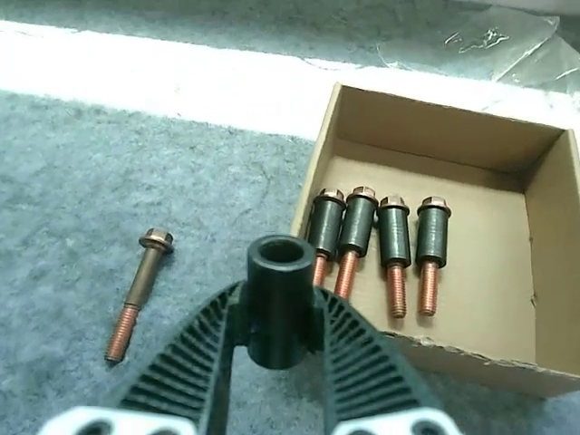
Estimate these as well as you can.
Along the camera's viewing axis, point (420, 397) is 8 cm out.
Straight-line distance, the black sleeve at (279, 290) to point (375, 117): 20 cm.
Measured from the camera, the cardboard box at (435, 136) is 28 cm away.
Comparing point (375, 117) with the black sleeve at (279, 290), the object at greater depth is point (375, 117).
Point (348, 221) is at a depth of 25 cm.
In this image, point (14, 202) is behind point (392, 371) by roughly 17 cm.
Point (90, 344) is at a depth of 22 cm.
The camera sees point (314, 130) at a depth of 31 cm.
